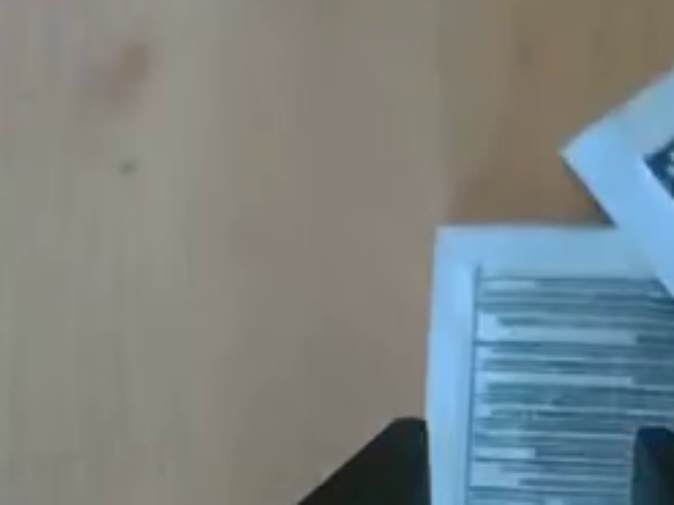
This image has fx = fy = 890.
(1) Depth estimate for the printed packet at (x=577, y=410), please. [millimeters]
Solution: 131
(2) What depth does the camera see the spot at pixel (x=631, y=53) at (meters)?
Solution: 0.144
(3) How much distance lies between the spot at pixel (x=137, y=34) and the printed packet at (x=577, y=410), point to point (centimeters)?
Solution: 9.8
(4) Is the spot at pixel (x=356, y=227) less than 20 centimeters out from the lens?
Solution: yes
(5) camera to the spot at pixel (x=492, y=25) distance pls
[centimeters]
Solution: 15.0
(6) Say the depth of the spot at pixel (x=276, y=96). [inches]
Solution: 6.1
